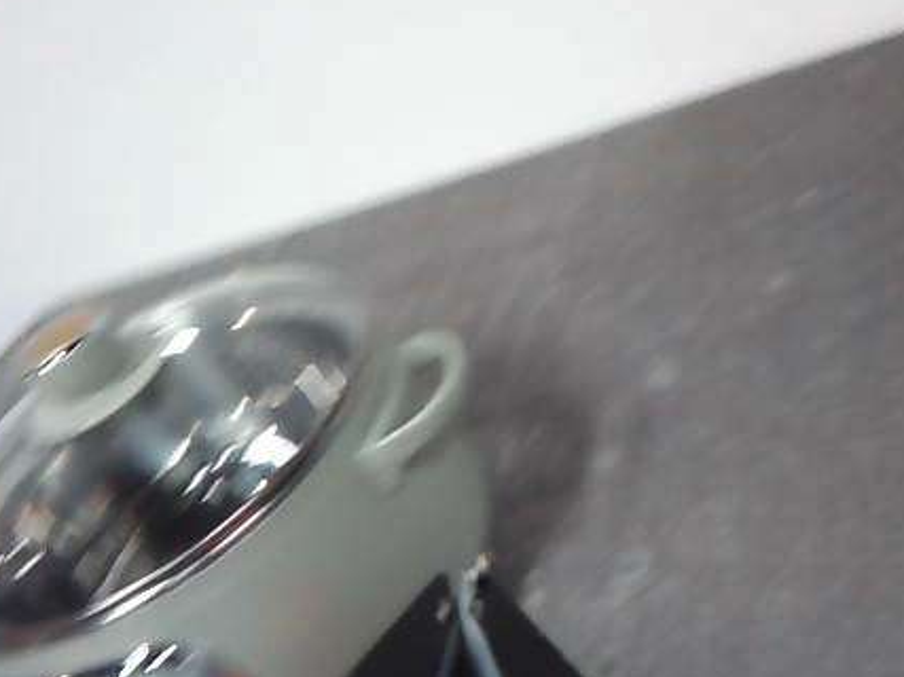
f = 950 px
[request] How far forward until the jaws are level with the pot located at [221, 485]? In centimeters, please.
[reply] 37.7
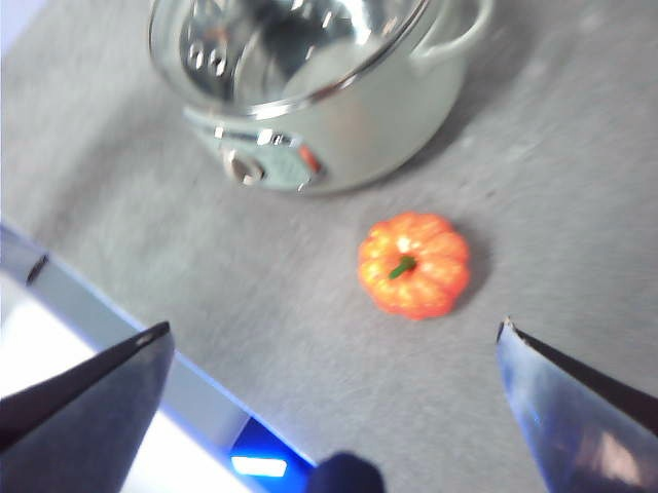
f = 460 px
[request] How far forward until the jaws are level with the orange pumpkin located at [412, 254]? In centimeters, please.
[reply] 19.1
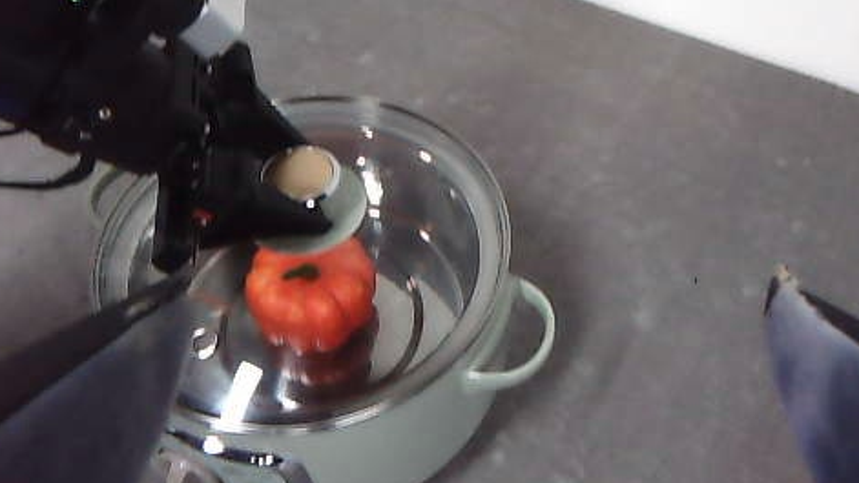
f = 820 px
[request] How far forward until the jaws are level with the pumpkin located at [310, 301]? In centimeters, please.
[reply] 30.8
